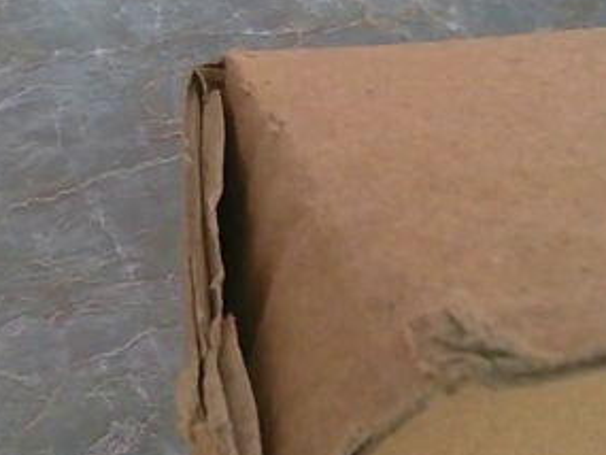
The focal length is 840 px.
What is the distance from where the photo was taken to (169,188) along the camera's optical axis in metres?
0.265

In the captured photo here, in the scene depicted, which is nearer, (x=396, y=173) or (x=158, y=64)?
(x=396, y=173)

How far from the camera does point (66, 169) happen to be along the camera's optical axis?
0.263m

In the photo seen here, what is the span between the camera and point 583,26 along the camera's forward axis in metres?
0.333

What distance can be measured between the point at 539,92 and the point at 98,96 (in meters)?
0.203

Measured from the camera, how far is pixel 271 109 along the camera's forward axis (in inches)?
3.89

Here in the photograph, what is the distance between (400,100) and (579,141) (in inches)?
0.82

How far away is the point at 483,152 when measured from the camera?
0.302 ft

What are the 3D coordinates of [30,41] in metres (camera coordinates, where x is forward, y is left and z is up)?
(0.291, 0.098, 0.067)

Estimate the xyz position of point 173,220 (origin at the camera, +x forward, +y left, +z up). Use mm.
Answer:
(259, 41, 2)

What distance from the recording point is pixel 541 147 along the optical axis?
9.3 cm

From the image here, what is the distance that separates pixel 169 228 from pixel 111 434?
6.7 centimetres

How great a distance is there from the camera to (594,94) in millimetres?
107

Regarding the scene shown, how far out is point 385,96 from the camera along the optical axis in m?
0.104

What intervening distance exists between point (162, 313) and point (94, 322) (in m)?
0.020

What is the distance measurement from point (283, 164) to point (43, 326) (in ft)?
0.534

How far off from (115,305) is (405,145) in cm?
16.5

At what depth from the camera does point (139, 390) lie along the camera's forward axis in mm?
227

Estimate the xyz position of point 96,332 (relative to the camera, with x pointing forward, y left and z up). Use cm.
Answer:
(23.5, 5.9, -3.0)
